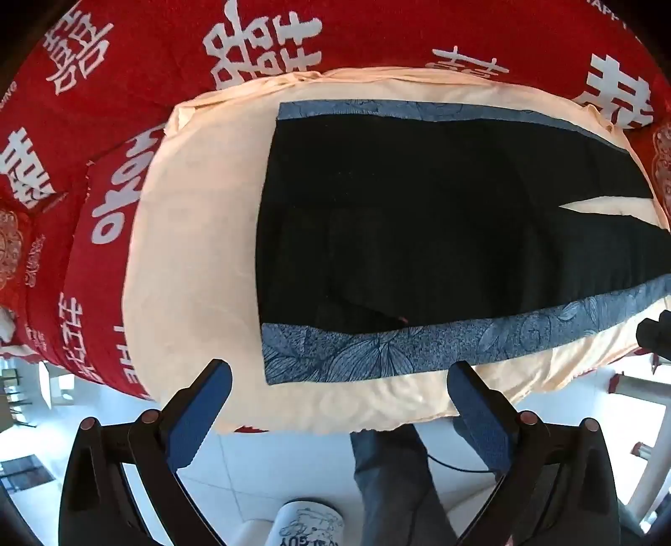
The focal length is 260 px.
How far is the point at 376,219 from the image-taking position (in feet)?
0.804

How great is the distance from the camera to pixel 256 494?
65.3 cm

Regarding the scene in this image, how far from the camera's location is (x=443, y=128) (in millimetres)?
291

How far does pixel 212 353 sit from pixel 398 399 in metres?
0.208

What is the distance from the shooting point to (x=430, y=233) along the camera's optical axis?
23.8 cm

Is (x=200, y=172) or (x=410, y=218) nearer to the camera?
(x=410, y=218)

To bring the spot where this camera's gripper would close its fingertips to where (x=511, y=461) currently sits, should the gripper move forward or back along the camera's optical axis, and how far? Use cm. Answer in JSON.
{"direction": "back", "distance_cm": 8.2}

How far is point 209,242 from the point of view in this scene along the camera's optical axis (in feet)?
0.937

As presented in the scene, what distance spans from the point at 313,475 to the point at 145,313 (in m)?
0.689

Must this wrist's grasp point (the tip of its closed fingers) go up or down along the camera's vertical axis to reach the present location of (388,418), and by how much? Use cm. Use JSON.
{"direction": "down", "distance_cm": 10.9}

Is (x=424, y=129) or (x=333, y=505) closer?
(x=424, y=129)

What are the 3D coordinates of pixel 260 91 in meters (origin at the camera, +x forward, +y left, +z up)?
(0.347, 0.134, 0.341)

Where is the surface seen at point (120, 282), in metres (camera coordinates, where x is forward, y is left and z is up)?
(0.308, 0.347, 0.006)

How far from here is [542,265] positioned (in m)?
0.204

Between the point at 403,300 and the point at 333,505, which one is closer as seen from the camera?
the point at 403,300

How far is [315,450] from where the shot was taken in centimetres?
66.7

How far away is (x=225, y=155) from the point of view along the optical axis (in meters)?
0.325

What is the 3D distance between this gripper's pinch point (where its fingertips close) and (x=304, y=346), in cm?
9.1

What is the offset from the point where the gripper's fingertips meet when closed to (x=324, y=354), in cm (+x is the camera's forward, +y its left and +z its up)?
(8.5, 1.0, -2.3)

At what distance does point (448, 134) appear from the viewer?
0.285 meters

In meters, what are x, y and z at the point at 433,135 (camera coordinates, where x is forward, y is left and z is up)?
(0.286, -0.128, 0.199)

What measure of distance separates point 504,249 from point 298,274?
203 mm

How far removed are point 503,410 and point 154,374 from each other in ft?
1.244

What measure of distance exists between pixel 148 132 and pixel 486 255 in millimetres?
661

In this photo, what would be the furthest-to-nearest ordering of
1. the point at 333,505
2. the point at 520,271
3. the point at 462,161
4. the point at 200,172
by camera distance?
the point at 333,505
the point at 200,172
the point at 462,161
the point at 520,271

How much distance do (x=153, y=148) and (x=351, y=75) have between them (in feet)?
1.385

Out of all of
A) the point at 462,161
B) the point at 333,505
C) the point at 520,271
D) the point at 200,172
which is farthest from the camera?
the point at 333,505
